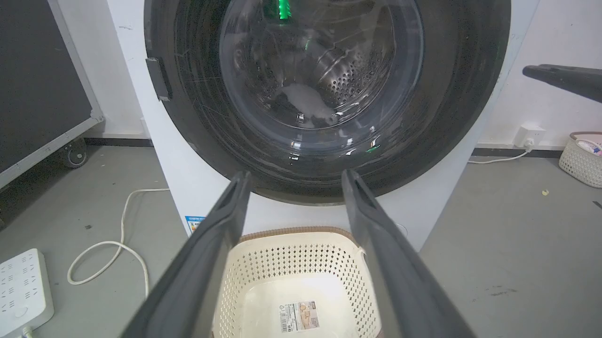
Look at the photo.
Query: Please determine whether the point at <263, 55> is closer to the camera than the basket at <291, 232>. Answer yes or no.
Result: Yes.
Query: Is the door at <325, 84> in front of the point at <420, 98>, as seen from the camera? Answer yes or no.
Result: No.
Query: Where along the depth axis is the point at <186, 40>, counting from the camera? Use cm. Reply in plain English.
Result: The distance from the camera to the point at <186, 40> is 31.8cm.
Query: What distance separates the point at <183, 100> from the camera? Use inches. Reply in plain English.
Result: From the viewpoint of this photo, the point at <183, 100> is 14.0in away.
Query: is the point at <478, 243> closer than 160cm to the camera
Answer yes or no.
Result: Yes.
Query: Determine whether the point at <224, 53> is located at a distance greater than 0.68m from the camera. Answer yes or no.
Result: No.
